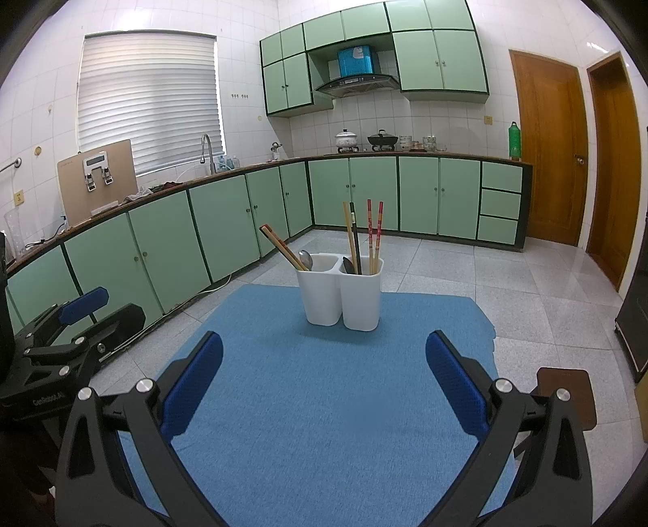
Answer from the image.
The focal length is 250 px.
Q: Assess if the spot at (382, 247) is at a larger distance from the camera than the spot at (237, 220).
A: Yep.
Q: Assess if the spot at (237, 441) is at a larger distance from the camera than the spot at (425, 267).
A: Nope.
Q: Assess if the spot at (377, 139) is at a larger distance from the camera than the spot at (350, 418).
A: Yep.
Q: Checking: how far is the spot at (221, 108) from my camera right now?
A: ~6.2 feet.
